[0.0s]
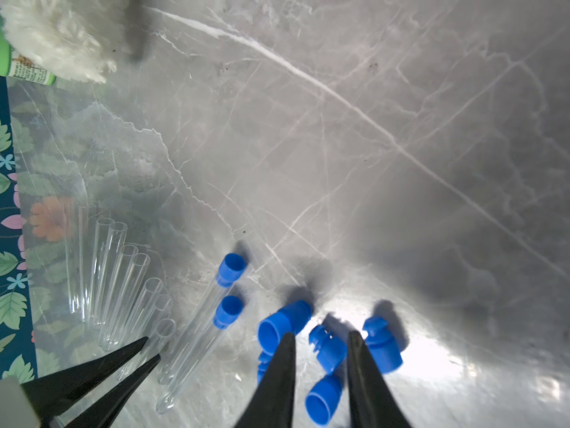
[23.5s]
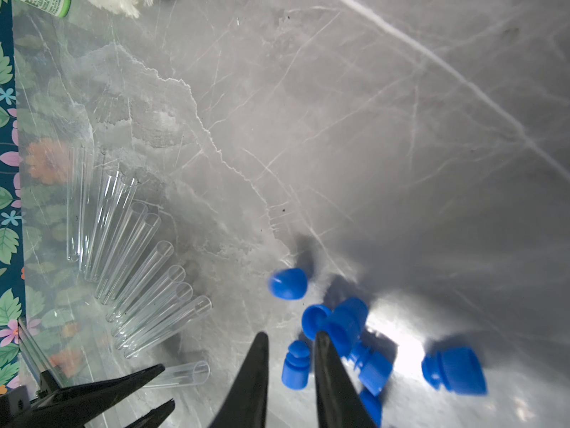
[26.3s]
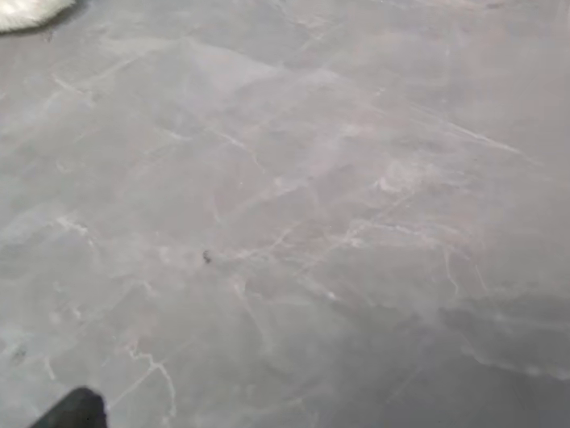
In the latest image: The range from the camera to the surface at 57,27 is 37.3 cm.
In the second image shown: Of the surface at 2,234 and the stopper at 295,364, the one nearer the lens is the stopper at 295,364.
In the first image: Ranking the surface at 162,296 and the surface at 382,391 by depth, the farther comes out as the surface at 162,296.
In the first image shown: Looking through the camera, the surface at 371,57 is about 11.1 cm away.
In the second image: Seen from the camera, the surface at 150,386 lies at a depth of 25.3 cm.
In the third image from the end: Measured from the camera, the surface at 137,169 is 26.2 cm away.
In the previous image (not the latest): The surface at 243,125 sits 16.4 cm from the camera.
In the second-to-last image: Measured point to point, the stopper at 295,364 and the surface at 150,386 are 20.4 cm apart.
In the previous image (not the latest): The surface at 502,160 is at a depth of 9.4 cm.
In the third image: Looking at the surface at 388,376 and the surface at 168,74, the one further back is the surface at 168,74.
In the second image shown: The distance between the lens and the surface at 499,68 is 9.3 cm.
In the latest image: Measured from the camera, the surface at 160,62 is 32.7 cm away.
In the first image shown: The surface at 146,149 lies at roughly 24.9 cm from the camera.
